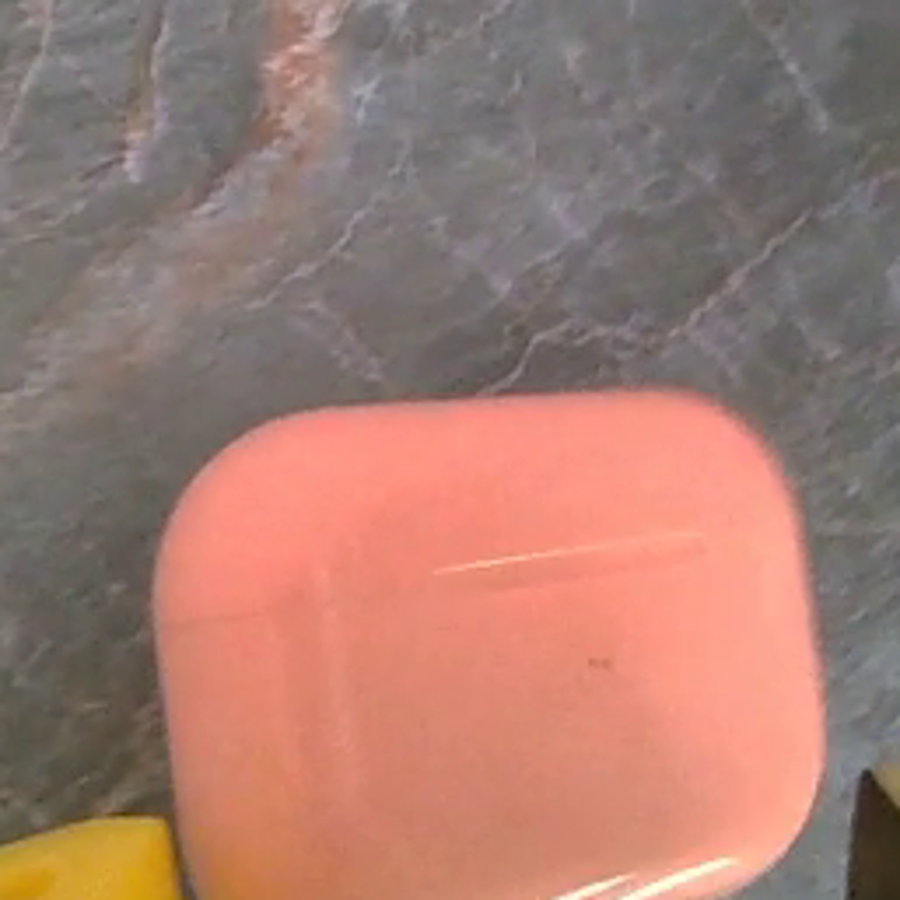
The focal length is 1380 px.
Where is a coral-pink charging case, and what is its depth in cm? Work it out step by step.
Pixel: (492, 684)
Opposite edges: (168, 732), (818, 656)
Size in pixels = sqrt((818 - 168)^2 + (732 - 656)^2) = 654 px
Physical size: about 5.4 cm
Distance from the camera = focal length * physical size / size in pixels = 1380 * 5.4 / 654 = 11.4 cm
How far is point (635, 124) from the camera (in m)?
0.143
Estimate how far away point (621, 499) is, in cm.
11.4
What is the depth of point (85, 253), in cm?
12.9
